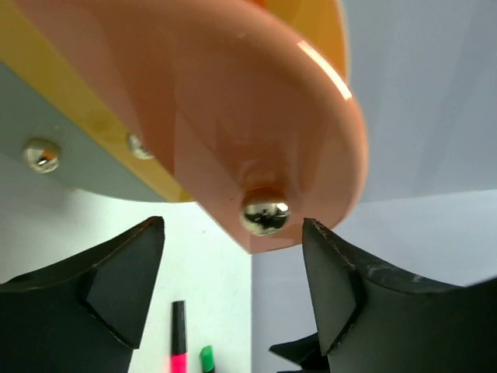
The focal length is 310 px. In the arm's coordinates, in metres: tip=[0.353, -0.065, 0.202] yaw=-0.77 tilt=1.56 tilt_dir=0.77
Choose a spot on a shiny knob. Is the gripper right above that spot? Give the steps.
Shiny knob: at (40, 153)
Where the gripper would land: (231, 223)
Offset right in the image: about -0.021 m
Offset up in the image: about 0.059 m
Image right, in the arm's axes = (cos(yaw), sin(yaw)) = (cos(-0.77), sin(-0.77)) = (0.718, -0.696)
Image up, in the arm's axes = (-sin(yaw), cos(yaw)) = (0.696, 0.718)
Move = offset right * image right + offset up * image up = -0.021 * (0.718, -0.696) + 0.059 * (0.696, 0.718) = (0.026, 0.057) m
Target = tip + move = (0.353, -0.065) + (0.026, 0.057) = (0.379, -0.008) m
Length of the move = sqrt(0.026^2 + 0.057^2) = 0.063 m
Lined up (within 0.02 m)? 0.063 >= 0.02, so no
